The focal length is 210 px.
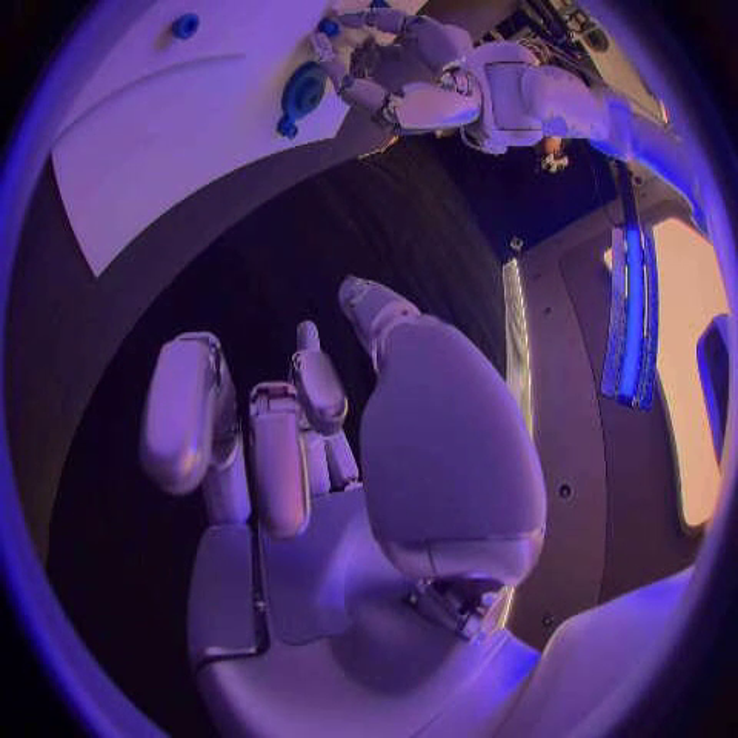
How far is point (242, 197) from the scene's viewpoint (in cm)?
21.6

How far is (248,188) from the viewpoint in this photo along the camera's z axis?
0.21 metres

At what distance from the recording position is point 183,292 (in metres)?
0.20

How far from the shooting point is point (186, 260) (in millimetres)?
193

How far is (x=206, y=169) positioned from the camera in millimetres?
129

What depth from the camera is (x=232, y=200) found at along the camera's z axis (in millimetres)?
203

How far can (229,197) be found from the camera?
193 millimetres

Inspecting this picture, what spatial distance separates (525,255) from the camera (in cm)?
217.1
